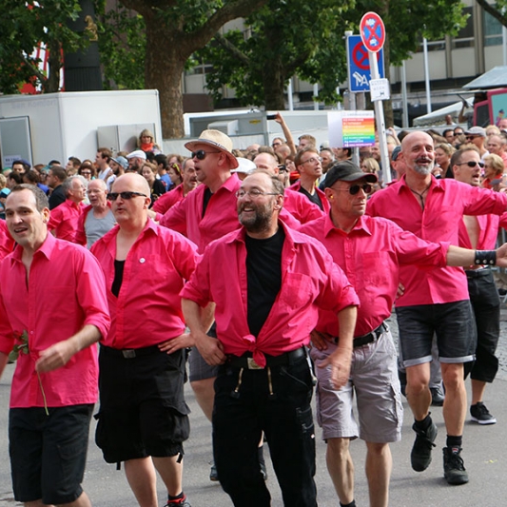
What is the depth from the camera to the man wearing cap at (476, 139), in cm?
1327.3
